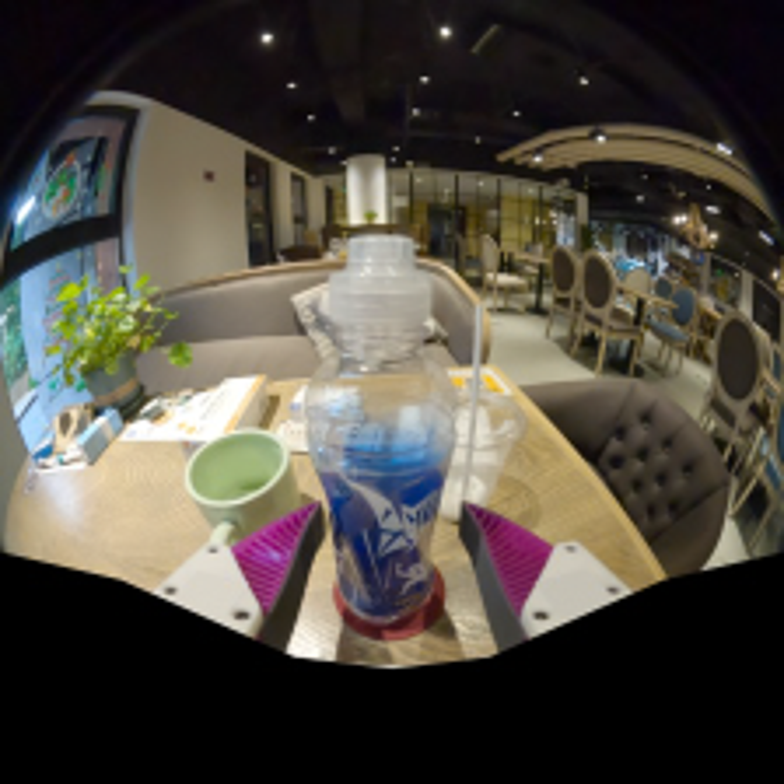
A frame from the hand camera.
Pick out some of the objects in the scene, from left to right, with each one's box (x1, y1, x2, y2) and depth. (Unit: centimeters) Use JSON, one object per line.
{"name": "white book", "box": [122, 374, 266, 444], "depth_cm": 33.4}
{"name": "gray sofa", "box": [136, 259, 476, 396], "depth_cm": 134.1}
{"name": "gray cushion", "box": [136, 336, 322, 396], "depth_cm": 114.6}
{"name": "green ceramic mug", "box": [186, 427, 301, 546], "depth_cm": 28.7}
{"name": "gray cushion", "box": [290, 284, 336, 360], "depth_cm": 123.5}
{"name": "red round coaster", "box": [332, 570, 444, 640], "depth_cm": 18.9}
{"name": "clear plastic cup", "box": [441, 392, 525, 522], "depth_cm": 25.6}
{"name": "wooden dining chair", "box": [480, 234, 528, 312], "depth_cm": 343.4}
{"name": "wooden dining chair", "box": [546, 245, 581, 336], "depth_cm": 229.8}
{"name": "wooden dining chair", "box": [570, 252, 644, 374], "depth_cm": 185.3}

